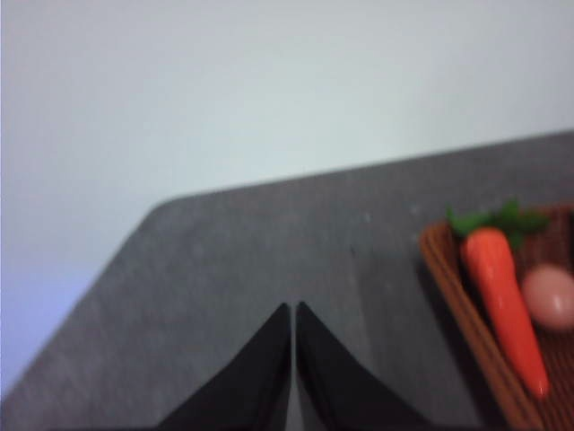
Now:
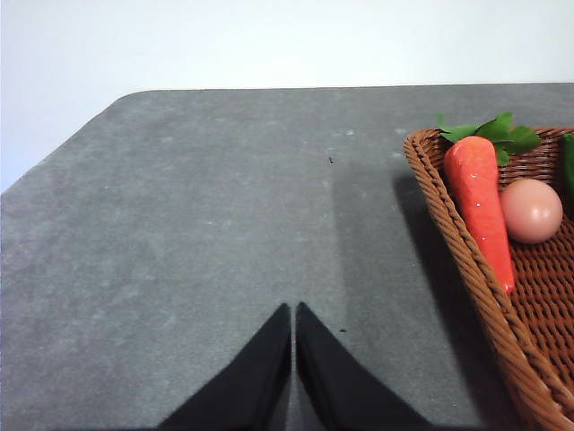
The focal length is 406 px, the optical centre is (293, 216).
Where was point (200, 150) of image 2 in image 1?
[229, 257]
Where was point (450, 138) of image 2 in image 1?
[463, 230]
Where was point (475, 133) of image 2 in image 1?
[487, 223]
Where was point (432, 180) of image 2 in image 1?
[450, 282]
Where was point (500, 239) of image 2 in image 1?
[526, 335]
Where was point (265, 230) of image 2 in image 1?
hidden
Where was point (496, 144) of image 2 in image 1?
[508, 231]
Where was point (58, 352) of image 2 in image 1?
out of view
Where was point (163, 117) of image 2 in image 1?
[192, 224]
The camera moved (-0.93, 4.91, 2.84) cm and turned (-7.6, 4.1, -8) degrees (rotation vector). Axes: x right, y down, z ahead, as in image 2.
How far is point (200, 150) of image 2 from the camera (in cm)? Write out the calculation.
Same point in image 1: (229, 257)
Lens distortion: small
Corrected for the turn = (229, 257) rotated by (7.6, -4.1, 8) degrees = (198, 192)
Shift in y = 192 - 150 = 42 px
Pixels from centre = 192 - 216 = -24 px
Depth = (focal length · move down - pixels from centre · move ahead) / shift = (406 · 4.91 - (-24) · 2.84) / 42 = (1993.46 - (-68.16)) / 42 = 2061.62 / 42 = 49.1 cm
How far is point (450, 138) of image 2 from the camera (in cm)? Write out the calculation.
Same point in image 1: (463, 230)
Lens distortion: small
Corrected for the turn = (463, 230) rotated by (7.6, -4.1, 8) degrees = (430, 198)
Shift in y = 198 - 138 = 60 px
Pixels from centre = 198 - 216 = -18 px
Depth = (focal length · move down - pixels from centre · move ahead) / shift = (406 · 4.91 - (-18) · 2.84) / 60 = (1993.46 - (-51.12)) / 60 = 2044.58 / 60 = 34.1 cm
